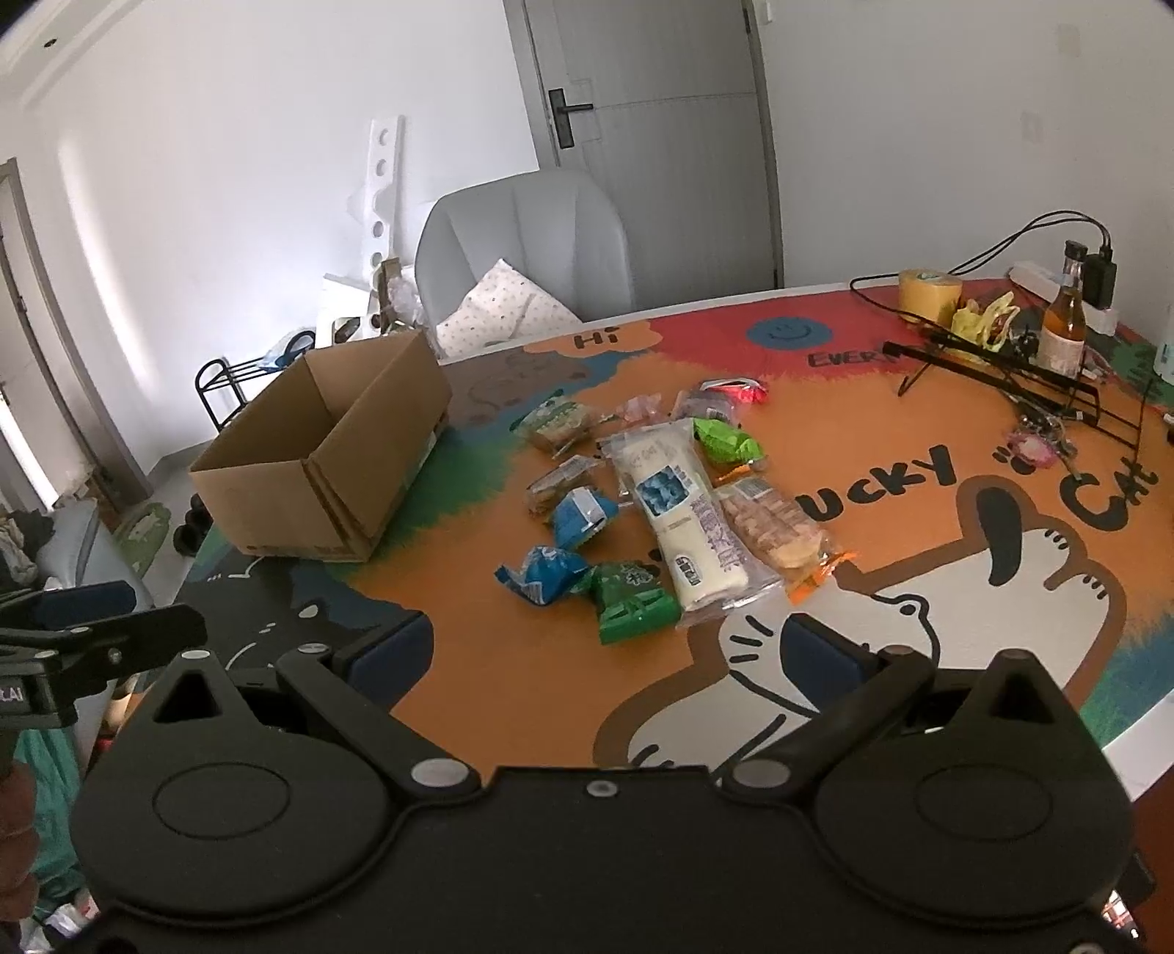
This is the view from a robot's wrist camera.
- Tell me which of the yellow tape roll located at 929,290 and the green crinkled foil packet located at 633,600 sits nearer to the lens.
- The green crinkled foil packet.
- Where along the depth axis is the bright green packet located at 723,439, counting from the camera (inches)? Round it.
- 15 inches.
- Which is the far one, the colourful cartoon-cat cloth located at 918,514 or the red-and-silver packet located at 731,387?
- The red-and-silver packet.
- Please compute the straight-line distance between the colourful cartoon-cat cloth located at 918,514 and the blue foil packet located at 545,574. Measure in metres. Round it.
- 0.25 metres.
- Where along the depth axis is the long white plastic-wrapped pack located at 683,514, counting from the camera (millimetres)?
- 311 millimetres.
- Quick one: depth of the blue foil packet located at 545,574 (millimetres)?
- 310 millimetres.
